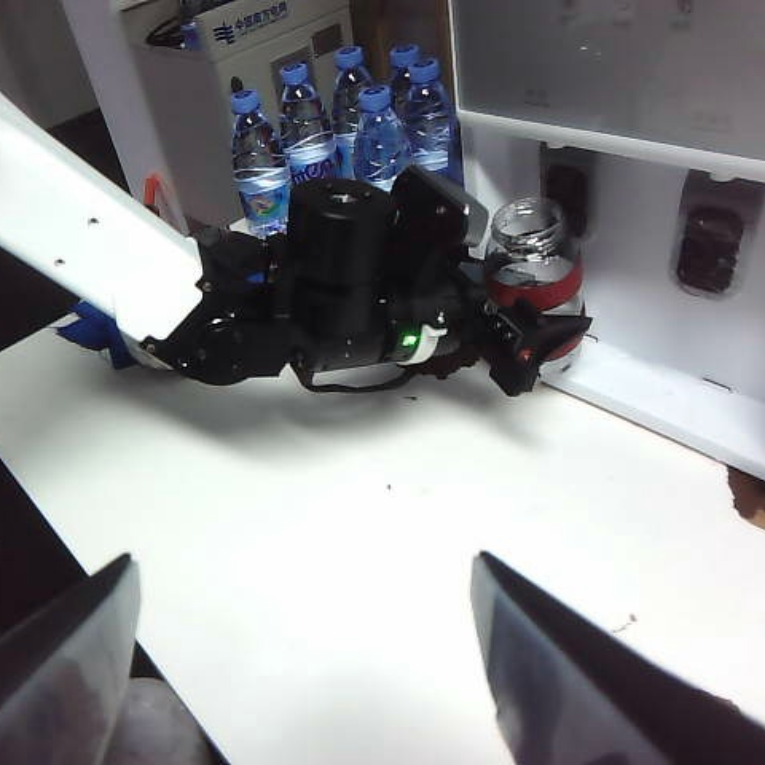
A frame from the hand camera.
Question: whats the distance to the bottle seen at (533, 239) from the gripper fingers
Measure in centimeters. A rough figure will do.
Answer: It's 43 centimeters.

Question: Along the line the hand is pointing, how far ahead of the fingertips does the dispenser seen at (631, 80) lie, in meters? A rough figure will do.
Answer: 0.35 meters or so.

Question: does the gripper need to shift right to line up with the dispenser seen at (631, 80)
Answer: yes

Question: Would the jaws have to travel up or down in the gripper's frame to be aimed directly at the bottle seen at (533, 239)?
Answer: It's down in the gripper's frame.

